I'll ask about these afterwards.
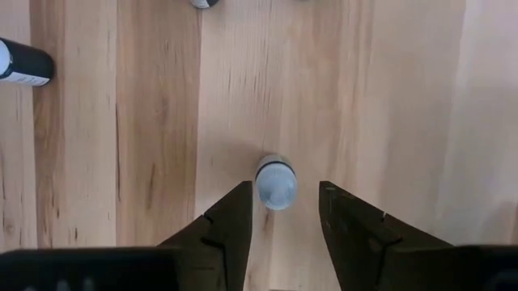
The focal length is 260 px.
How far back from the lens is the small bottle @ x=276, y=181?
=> 10.4 centimetres.
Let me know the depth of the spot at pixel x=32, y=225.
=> 14.3 centimetres.
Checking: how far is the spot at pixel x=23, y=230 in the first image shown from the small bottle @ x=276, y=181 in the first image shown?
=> 14.8 centimetres.
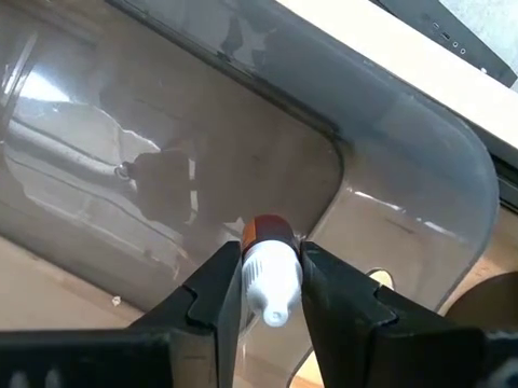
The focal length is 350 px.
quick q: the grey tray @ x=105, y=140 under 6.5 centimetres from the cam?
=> No.
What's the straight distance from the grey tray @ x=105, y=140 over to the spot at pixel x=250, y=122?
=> 6.5 centimetres.
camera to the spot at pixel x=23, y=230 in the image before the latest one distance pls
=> 14.4 centimetres.
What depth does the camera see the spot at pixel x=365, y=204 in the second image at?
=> 16.3 centimetres.
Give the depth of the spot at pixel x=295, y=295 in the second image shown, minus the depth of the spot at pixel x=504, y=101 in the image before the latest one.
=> -4.6 centimetres.
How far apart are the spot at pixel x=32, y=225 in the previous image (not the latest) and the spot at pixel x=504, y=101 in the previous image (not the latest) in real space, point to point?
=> 26.6 centimetres.
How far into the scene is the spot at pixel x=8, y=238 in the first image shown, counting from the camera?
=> 14.4 centimetres.
